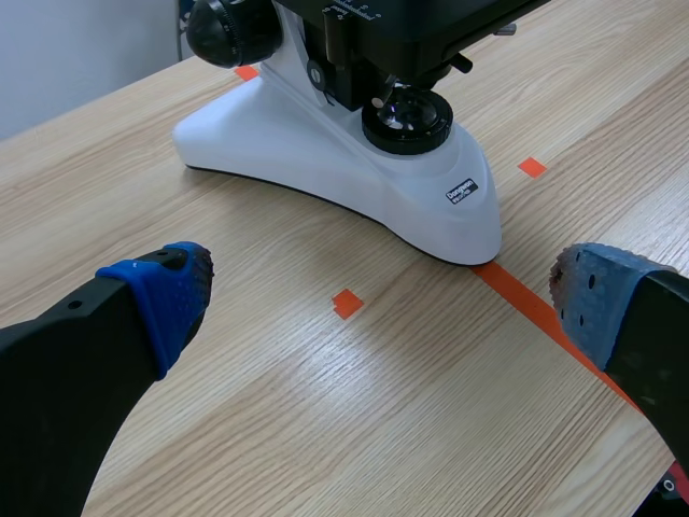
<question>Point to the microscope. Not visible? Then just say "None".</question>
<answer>x=356, y=162</answer>
